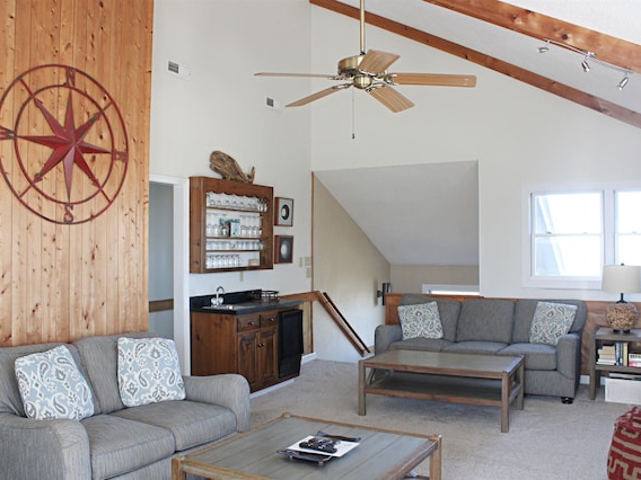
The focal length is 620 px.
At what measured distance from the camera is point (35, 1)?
4.00 meters

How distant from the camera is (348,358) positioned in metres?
8.92

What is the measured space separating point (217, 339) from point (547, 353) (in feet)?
10.3

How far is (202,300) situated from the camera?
6224mm

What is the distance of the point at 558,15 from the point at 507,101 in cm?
304

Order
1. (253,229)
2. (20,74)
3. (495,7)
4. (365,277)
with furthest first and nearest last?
(365,277) → (253,229) → (495,7) → (20,74)

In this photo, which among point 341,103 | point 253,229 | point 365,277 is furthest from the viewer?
point 365,277

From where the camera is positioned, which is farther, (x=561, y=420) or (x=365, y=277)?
(x=365, y=277)

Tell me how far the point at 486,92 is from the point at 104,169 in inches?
182

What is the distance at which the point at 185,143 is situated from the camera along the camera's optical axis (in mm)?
6101

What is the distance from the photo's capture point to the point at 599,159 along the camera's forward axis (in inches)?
266

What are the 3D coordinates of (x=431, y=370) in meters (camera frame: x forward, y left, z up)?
(5.22, -0.93, -1.09)

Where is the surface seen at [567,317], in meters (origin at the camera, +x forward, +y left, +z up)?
(6.32, -2.48, -0.78)

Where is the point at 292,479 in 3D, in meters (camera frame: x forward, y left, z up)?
(2.87, 0.13, -1.10)

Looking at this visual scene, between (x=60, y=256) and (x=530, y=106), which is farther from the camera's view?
(x=530, y=106)

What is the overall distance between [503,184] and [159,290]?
13.7 ft

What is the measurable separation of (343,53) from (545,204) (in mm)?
3164

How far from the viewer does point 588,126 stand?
22.2ft

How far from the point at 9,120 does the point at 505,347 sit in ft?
16.0

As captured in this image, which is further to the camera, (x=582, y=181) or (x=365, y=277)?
(x=365, y=277)

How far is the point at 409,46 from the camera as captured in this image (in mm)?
7565

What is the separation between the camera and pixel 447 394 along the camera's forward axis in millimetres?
5284

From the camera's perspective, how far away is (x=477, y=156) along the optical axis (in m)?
7.34
